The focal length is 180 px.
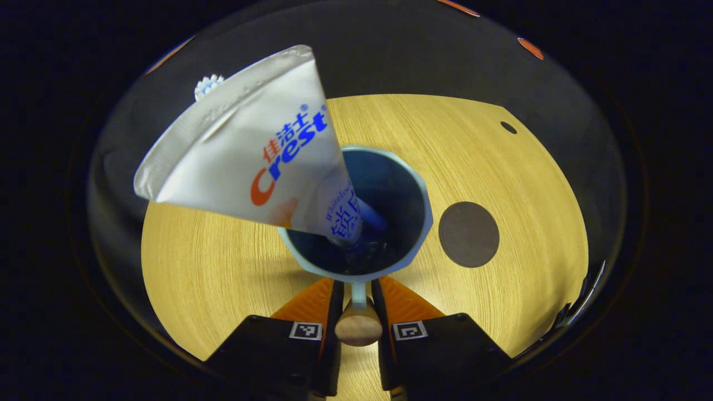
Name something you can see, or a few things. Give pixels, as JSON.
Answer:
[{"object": "wooden desktop", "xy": [223, 278]}, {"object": "dark round coaster", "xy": [469, 234]}, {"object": "white toothpaste tube", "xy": [250, 150]}, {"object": "pale blue cup", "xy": [421, 223]}]

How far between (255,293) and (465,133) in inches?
21.33

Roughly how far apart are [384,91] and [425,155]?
257 mm

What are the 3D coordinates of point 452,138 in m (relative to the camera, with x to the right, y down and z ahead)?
(0.207, -0.163, 0.321)

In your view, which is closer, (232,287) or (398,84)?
(232,287)

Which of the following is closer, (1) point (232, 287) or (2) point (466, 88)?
(1) point (232, 287)

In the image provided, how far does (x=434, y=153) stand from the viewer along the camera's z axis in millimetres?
307

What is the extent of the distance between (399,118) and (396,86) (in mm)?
140

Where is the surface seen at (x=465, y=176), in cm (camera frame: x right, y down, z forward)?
(20.2, -5.9, 28.1)

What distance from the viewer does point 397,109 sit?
1.189ft

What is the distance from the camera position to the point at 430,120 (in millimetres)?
345

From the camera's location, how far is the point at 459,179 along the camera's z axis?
0.280m

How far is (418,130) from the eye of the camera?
0.333 metres

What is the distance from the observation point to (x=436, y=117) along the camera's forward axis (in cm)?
34.8

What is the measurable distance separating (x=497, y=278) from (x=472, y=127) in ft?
1.256

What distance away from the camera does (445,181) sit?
28.0 cm

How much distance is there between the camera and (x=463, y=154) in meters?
0.302
